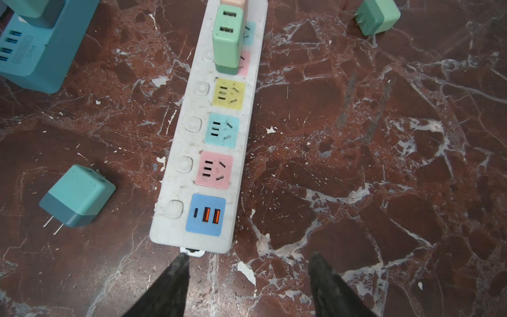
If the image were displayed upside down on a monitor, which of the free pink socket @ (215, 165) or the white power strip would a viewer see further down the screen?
the free pink socket

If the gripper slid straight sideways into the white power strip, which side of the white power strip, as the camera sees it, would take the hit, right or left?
right

